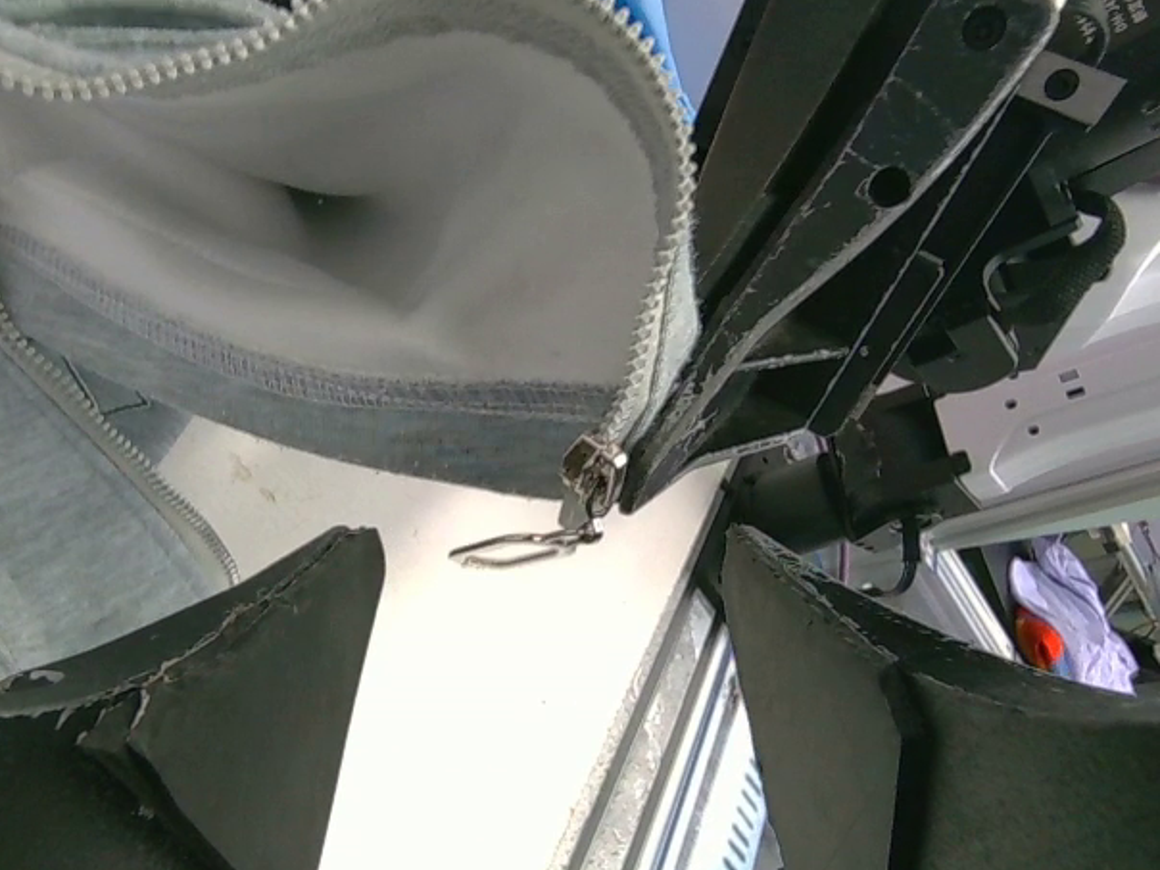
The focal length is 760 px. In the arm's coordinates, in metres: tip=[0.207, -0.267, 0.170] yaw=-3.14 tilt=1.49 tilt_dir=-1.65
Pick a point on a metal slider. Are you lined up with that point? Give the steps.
Metal slider: pixel (594, 469)
Spot straight below the gripper: (546, 544)
Error right in the picture ≈ -0.010 m (as if seen from straight overhead; perspective puts the point's pixel right of the landing spot)
Error up in the picture ≈ 0.003 m
Picture right, in the arm's axes = (cos(yaw), sin(yaw)) = (cos(-3.14), sin(-3.14)) = (-1.000, -0.002)
Picture up, in the arm's axes = (-sin(yaw), cos(yaw)) = (0.002, -1.000)
Move = error right × picture right + error up × picture up = -0.010 × (-1.000, -0.002) + 0.003 × (0.002, -1.000) = (0.010, -0.003) m
New position = tip + move = (0.207, -0.267) + (0.010, -0.003) = (0.217, -0.270) m
Distance to move = √(0.010² + (-0.003)²) = 0.010 m
Lined up (within 0.02 m)? 0.010 < 0.02, so yes
